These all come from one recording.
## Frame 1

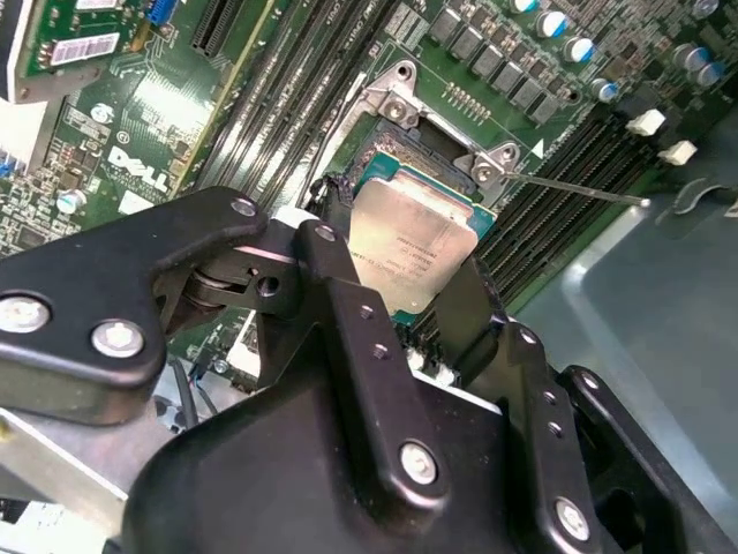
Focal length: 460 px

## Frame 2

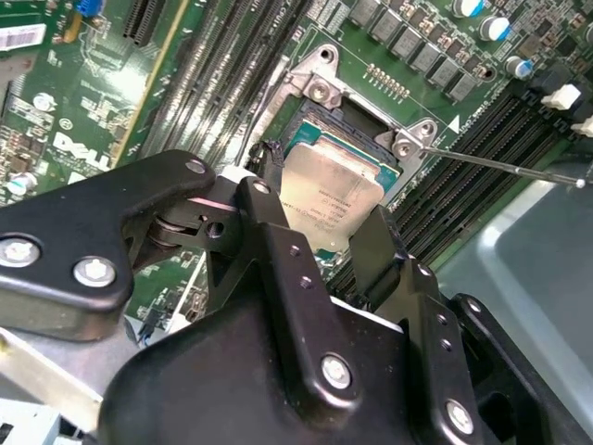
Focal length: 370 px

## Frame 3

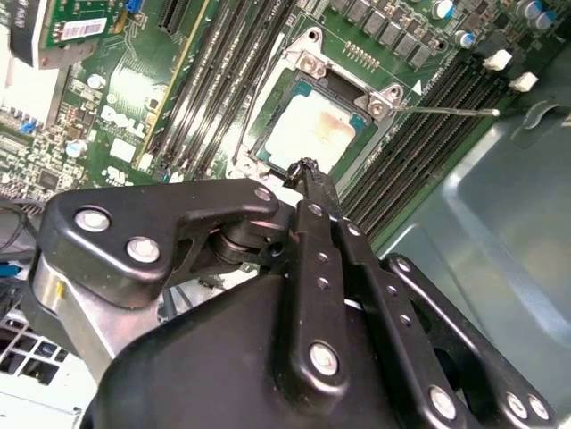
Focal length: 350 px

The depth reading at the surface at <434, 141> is 216 millimetres.
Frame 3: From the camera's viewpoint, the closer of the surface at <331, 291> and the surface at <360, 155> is the surface at <331, 291>.
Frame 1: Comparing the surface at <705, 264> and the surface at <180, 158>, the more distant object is the surface at <180, 158>.
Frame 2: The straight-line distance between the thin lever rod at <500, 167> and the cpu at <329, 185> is 62 millimetres.
